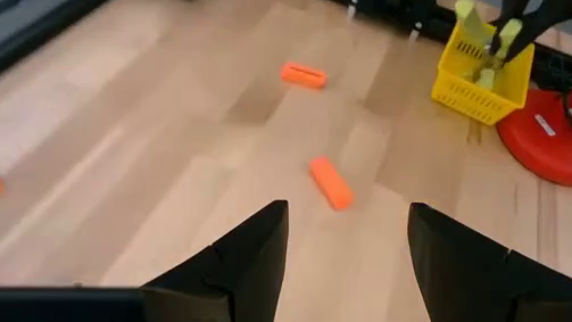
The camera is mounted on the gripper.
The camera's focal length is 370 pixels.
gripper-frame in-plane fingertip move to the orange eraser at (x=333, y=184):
11 mm to the right; 110 mm down
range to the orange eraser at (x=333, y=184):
390 mm
